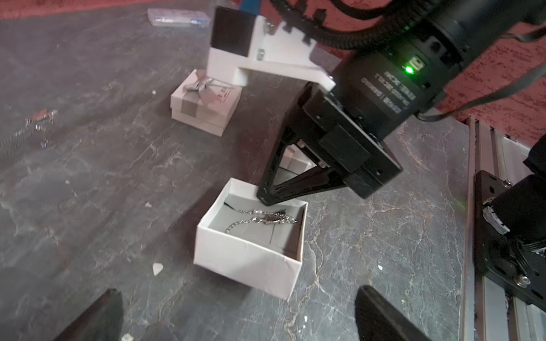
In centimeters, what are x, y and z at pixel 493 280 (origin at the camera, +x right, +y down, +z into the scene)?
(23.6, 11.1, 31.5)

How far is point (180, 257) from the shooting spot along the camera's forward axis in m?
0.213

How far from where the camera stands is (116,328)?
0.087m

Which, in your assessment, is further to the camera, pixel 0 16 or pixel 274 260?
pixel 0 16

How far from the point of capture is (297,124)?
0.568 feet

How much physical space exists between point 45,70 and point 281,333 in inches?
16.25

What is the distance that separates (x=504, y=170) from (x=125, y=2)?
811 millimetres

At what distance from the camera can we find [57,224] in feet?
0.631

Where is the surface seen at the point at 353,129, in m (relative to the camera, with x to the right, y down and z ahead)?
(0.045, -0.022, 0.151)

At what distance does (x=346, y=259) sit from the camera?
270 millimetres

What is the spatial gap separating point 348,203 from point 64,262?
0.291 m

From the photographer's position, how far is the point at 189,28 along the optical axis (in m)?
0.507

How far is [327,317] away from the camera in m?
0.227

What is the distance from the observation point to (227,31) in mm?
163

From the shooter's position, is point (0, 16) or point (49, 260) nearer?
point (49, 260)

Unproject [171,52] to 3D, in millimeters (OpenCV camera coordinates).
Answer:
(-184, -201, 424)

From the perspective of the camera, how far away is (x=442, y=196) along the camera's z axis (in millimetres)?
390

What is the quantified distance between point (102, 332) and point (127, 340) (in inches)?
4.60

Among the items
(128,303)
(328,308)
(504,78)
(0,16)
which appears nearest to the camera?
(128,303)

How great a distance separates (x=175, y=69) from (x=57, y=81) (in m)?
0.167

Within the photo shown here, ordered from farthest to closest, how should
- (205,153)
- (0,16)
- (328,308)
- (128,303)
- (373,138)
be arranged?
(0,16) > (205,153) > (328,308) > (128,303) > (373,138)

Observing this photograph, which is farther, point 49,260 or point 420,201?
point 420,201
